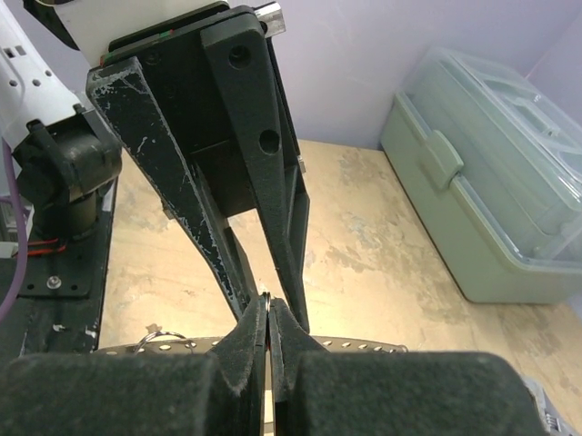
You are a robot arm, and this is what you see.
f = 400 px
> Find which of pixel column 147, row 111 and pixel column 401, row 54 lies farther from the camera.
pixel column 401, row 54
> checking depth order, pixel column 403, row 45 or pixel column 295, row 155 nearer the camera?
pixel column 295, row 155
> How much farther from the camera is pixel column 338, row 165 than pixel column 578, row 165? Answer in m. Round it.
0.22
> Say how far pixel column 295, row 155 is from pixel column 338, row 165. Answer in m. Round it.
0.55
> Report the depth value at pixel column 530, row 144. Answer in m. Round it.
0.52
